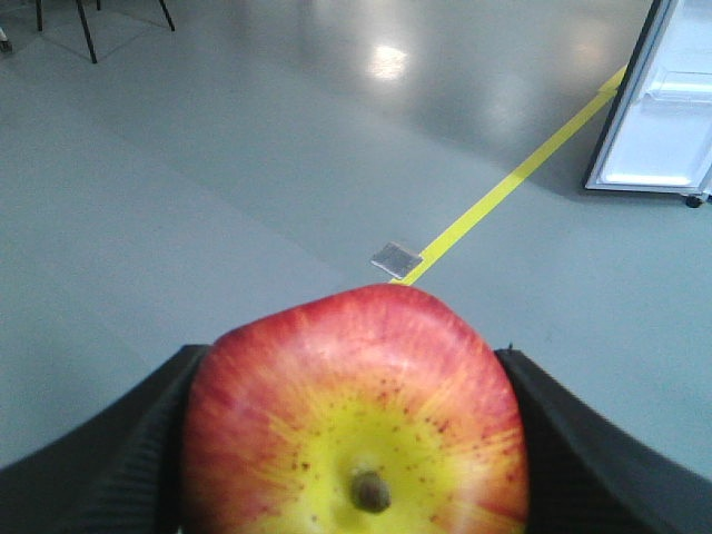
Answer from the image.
the point at (226, 221) camera range	5.6 ft
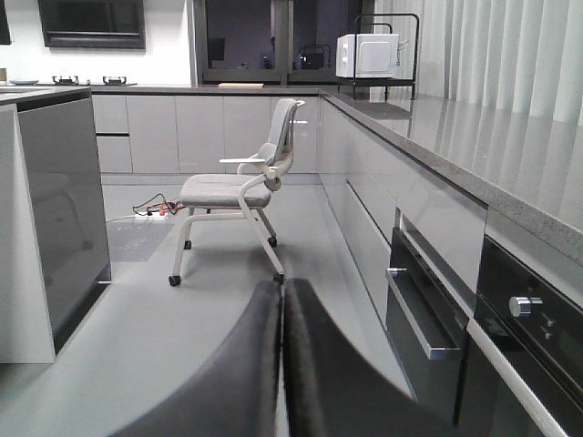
the point at (127, 246) camera range	8.6 ft
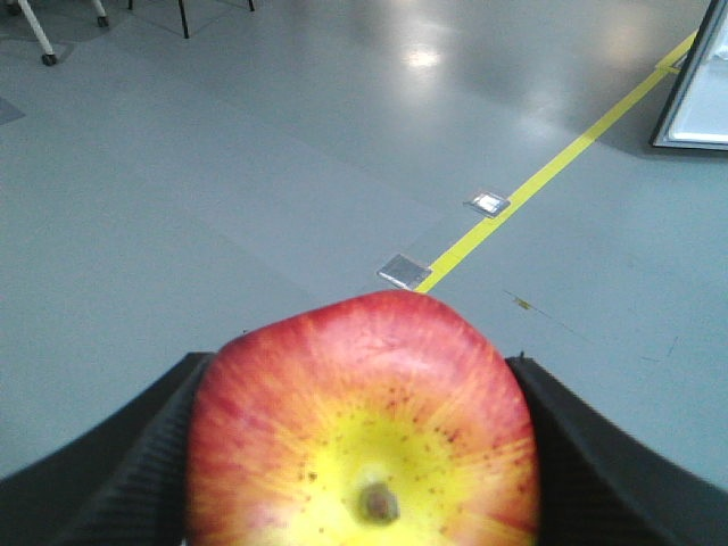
the point at (87, 245) camera range	5.4 ft
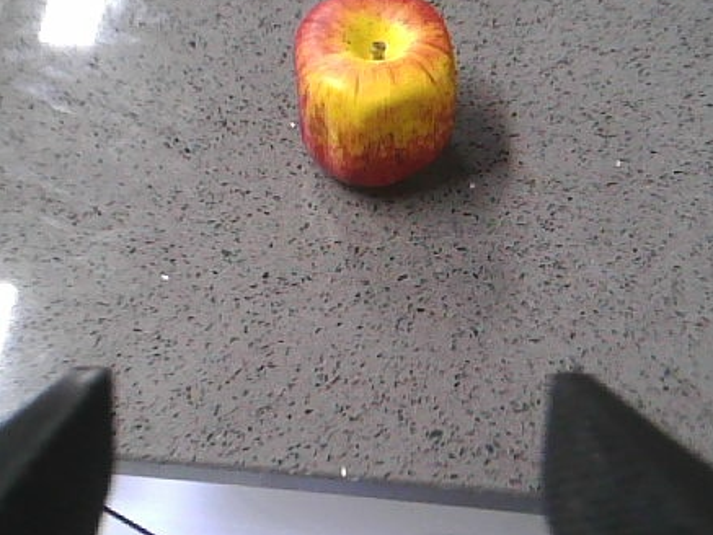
the point at (573, 279) camera range	1.1 ft
